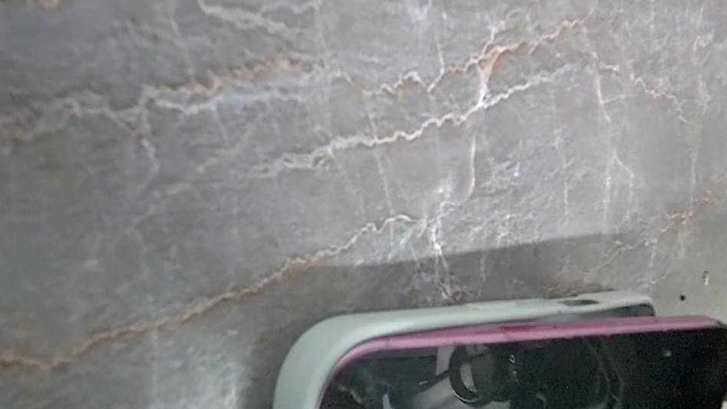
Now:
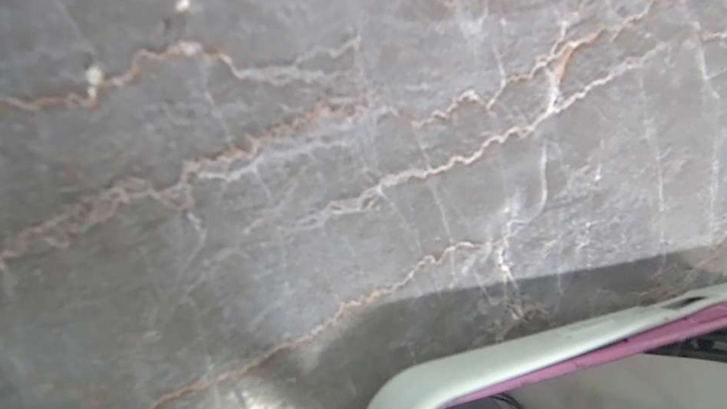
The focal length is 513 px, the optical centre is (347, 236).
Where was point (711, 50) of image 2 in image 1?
[605, 79]
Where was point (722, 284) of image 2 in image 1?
[611, 290]
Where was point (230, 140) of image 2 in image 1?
[192, 73]
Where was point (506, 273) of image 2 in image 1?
[438, 251]
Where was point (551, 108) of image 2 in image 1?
[481, 103]
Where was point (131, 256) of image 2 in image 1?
[79, 175]
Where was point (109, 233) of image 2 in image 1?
[57, 146]
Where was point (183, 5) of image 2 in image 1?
out of view
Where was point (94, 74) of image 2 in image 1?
out of view
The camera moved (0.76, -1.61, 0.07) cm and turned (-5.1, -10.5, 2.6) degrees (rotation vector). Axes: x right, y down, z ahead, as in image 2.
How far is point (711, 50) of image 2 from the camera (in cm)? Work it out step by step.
Match in image 1: (605, 79)
Lens distortion: small, but non-square pixels can throw off triangulation
Estimated depth ≈ 13.2 cm
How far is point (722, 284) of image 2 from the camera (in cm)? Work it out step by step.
Match in image 1: (611, 290)
Lens distortion: small
With the camera's turn undone = (611, 290) rotated by (5.1, 10.5, -2.6) degrees = (744, 232)
Disparity in y = 232 - 284 = -52 px
Pixels from centre = 232 - 236 = -4 px
Depth = (focal length * move down - pixels from centre * move ahead) / disparity = (513 * (-1.61) - (-4) * 0.07) / (-52) = (-825.93 - (-0.28)) / (-52) = -825.65 / (-52) = 15.9 cm
